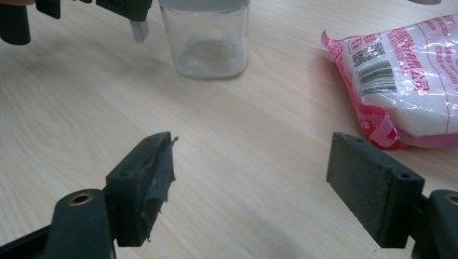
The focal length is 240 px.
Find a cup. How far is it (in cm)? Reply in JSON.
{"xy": [205, 24], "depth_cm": 17.4}
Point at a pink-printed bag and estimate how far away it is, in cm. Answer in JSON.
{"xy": [396, 63], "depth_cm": 15.5}
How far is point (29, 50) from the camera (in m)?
0.266
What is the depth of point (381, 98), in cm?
14.9
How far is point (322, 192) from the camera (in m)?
0.158
